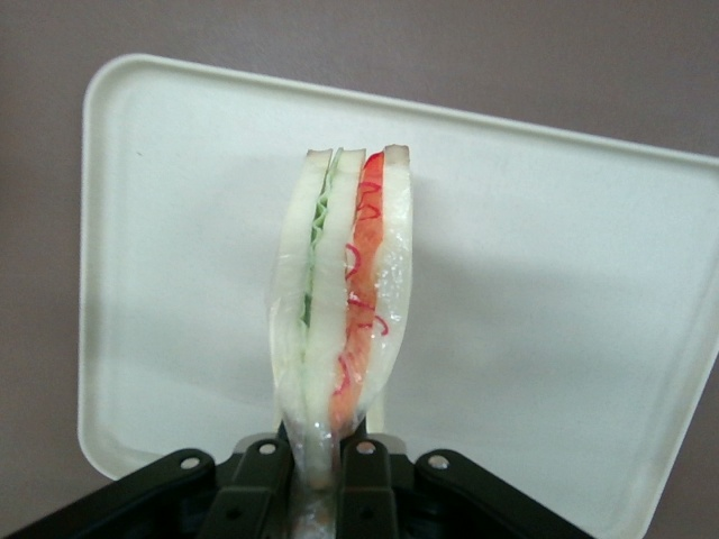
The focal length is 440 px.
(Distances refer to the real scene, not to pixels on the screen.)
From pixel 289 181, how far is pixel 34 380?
0.218m

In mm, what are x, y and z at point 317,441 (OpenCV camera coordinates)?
(-14, 53, 137)

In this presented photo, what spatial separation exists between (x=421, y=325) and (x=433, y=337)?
11 millimetres

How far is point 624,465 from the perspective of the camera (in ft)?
0.936

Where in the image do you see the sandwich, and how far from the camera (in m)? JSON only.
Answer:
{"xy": [343, 303], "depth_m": 0.158}

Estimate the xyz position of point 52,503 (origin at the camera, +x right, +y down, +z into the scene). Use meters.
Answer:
(-0.221, 0.163, 0.309)

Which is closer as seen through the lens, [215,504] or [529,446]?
[215,504]

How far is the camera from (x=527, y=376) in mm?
273

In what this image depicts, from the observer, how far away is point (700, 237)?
0.250 metres

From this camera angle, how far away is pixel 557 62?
0.761 ft

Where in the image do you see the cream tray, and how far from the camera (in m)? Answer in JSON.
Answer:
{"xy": [540, 281], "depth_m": 0.258}

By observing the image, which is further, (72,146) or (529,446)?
(529,446)

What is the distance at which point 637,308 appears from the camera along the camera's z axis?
0.854 ft

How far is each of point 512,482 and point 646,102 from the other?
24.5 cm

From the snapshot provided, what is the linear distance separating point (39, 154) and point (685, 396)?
16.50 inches

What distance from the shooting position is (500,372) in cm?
27.3

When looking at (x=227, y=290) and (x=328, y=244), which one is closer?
(x=328, y=244)

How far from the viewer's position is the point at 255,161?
24.8 cm

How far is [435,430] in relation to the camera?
0.284 metres
